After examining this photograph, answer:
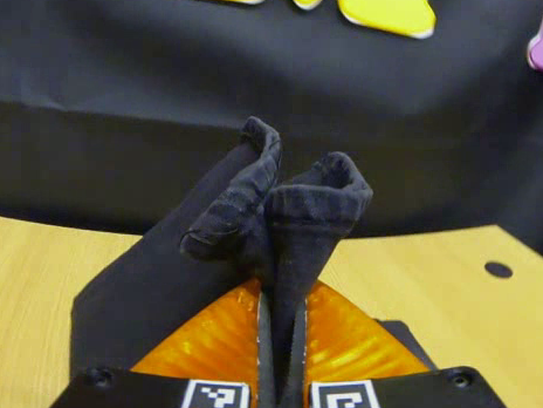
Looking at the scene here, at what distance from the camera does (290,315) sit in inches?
4.71

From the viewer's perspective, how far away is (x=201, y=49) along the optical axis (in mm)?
381

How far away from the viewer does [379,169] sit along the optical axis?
1.686 feet

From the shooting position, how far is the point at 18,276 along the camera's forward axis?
1.162 ft

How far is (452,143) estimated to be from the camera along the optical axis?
0.531 metres

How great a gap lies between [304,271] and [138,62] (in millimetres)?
362

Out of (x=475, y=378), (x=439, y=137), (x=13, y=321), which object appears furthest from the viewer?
(x=439, y=137)

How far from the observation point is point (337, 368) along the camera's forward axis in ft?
0.281

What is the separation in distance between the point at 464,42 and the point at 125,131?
0.484 meters

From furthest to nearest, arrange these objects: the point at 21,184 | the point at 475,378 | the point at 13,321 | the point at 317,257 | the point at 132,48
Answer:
the point at 21,184, the point at 132,48, the point at 13,321, the point at 317,257, the point at 475,378

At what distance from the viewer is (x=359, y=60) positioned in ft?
1.378

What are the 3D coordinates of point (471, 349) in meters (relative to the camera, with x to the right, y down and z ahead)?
(0.219, 0.203, 0.358)

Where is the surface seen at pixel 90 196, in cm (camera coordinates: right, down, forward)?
(-24.2, -0.2, 46.3)

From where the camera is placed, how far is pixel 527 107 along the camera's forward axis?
1.757ft

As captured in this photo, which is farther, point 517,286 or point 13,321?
point 517,286

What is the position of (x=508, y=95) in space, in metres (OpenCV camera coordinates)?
(0.399, -0.187, 0.511)

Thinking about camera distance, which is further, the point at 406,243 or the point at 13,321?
the point at 406,243

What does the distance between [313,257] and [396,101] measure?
15.82 inches

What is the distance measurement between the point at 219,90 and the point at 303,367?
15.15 inches

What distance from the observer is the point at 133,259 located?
0.178 metres

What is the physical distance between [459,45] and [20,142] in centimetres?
62.1

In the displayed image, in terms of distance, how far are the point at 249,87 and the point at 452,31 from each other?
0.304 meters

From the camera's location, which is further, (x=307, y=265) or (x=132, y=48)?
(x=132, y=48)
